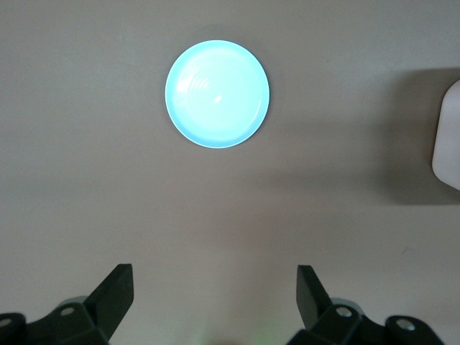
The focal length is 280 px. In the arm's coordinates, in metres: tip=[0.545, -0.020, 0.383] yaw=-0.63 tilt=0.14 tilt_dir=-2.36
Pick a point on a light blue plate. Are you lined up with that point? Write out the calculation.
Light blue plate: at (218, 91)
Spot straight below the gripper: (231, 162)
Error right in the image ≈ -0.020 m
Error up in the image ≈ 0.133 m
Image right, in the arm's axes = (cos(yaw), sin(yaw)) = (cos(-0.63), sin(-0.63)) = (0.808, -0.589)
Image up, in the arm's axes = (-sin(yaw), cos(yaw)) = (0.589, 0.808)
Move = error right * image right + error up * image up = -0.020 * (0.808, -0.589) + 0.133 * (0.589, 0.808) = (0.062, 0.119) m
Target = tip + move = (0.545, -0.020) + (0.062, 0.119) = (0.607, 0.099) m
Length of the move = sqrt(0.062^2 + 0.119^2) = 0.134 m
Lined up (within 0.02 m)? 0.134 >= 0.02, so no
